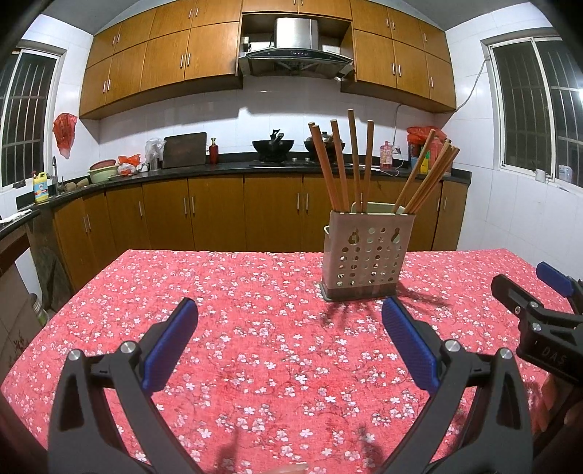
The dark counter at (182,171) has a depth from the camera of 135.6 cm.
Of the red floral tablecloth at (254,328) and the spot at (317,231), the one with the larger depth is the spot at (317,231).
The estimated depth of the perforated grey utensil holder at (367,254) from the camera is 30.8 cm.
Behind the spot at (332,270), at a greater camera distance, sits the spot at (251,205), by 109.7 cm.
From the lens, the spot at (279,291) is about 35.6 cm away.
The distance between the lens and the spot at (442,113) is 165.0 cm.
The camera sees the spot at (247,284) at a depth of 37.3 cm.
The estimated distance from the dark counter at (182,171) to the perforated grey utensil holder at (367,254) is 143.2 cm.
